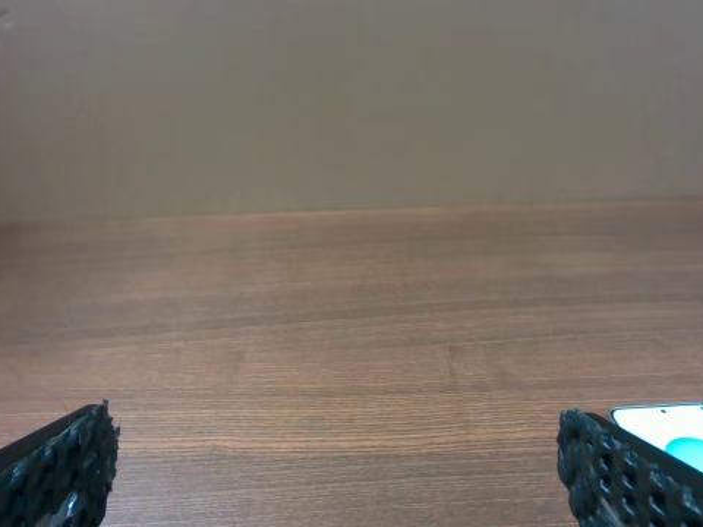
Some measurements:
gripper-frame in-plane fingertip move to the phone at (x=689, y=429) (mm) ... 212 to the right, 147 down
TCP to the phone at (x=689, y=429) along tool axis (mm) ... 146
